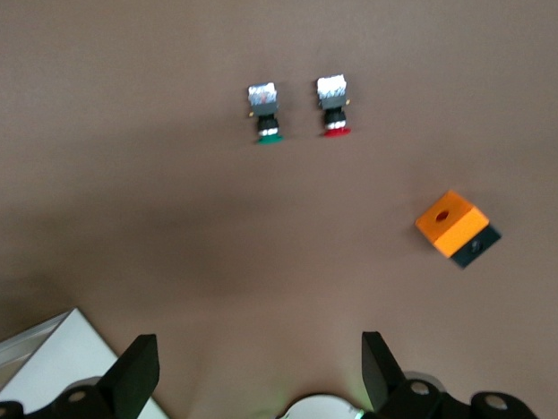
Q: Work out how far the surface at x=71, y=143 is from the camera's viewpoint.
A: 50.2 centimeters
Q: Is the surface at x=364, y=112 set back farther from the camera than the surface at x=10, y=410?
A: yep
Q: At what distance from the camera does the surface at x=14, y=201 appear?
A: 53.6 centimeters
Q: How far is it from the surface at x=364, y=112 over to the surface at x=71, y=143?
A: 42.1 centimeters
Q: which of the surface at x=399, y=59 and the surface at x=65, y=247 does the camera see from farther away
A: the surface at x=65, y=247
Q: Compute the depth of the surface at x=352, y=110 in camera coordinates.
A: 47.8 centimeters
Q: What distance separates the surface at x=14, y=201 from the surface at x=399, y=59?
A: 60.3 centimeters
